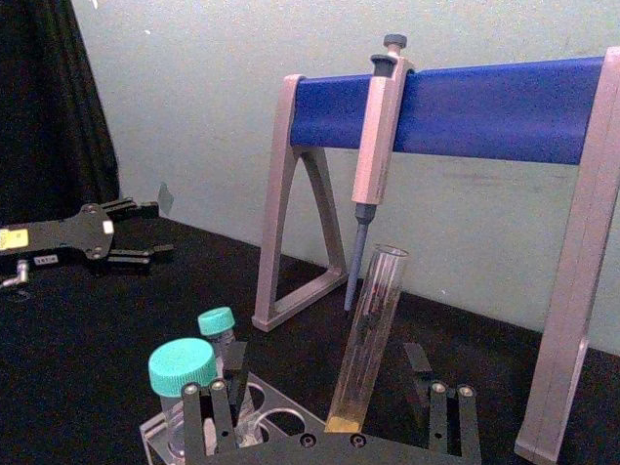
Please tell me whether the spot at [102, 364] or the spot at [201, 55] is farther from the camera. The more distant is the spot at [201, 55].
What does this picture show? It shows a robot gripper's view of a lab-style setup, with a pipette hanging on a stand, a clear tube and some containers with teal caps on a black surface.
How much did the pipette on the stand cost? I can't tell its price from the photo.
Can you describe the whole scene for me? A pipette hangs from a stand with a blue crossbar and pale legs, set on a black surface in front of a plain light wall. In the foreground are a tilted clear tube, two teal-capped containers and a rack with round holes, seen between dark gripper fingers. Another black robotic gripper reaches in from the left, near a dark curtain.
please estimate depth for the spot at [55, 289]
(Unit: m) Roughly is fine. 0.54 m or so.
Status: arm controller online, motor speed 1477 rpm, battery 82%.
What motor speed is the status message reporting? The motor speed is reported as 1477 rpm.
